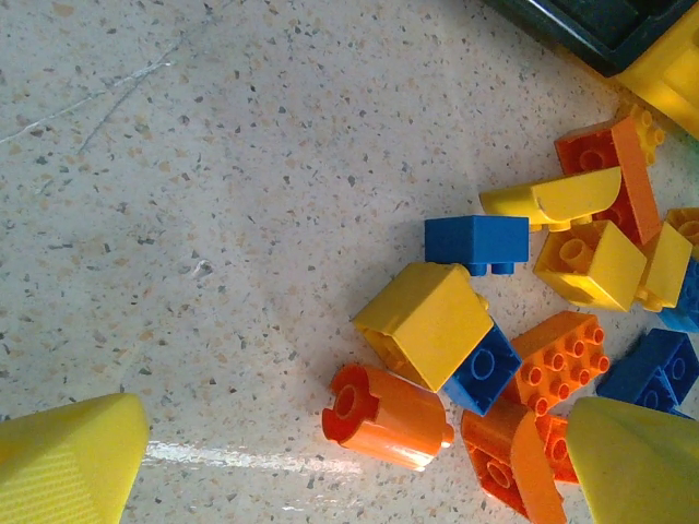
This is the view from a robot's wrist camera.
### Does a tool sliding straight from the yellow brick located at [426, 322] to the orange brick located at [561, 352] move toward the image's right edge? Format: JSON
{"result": "yes"}

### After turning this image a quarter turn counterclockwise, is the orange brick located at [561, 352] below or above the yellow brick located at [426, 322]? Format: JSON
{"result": "above"}

